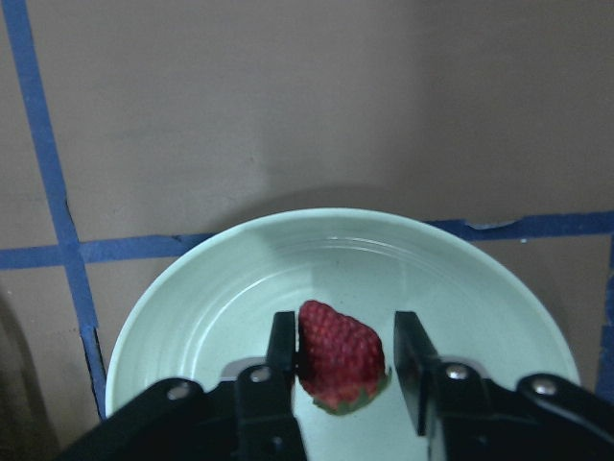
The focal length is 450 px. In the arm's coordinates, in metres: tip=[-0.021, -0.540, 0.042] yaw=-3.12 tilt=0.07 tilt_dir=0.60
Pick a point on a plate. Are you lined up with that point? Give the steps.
Plate: at (369, 263)
Where the gripper would land: (347, 338)
Error right in the picture ≈ 0.009 m
Error up in the picture ≈ 0.017 m
Picture right, in the arm's axes = (cos(yaw), sin(yaw)) = (cos(-3.12), sin(-3.12)) = (-1.000, -0.022)
Picture up, in the arm's axes = (-sin(yaw), cos(yaw)) = (0.022, -1.000)
Move = error right · picture right + error up · picture up = 0.009 · (-1.000, -0.022) + 0.017 · (0.022, -1.000) = (-0.009, -0.017) m
New position = tip + move = (-0.021, -0.540) + (-0.009, -0.017) = (-0.030, -0.557) m
Length of the move = √((-0.009)² + (-0.017)²) = 0.019 m
Lined up (within 0.02 m)? 0.019 < 0.02, so yes
